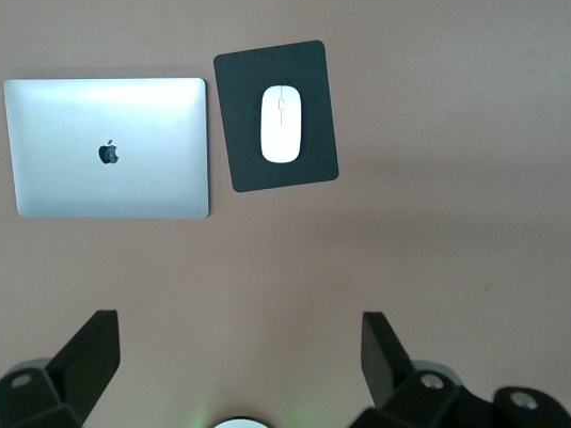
Which direction, right or left, in the image should the mouse be carried to place it onto the laptop? left
In a horizontally flipped copy of this photo, is the mouse to the right or left of the laptop? left
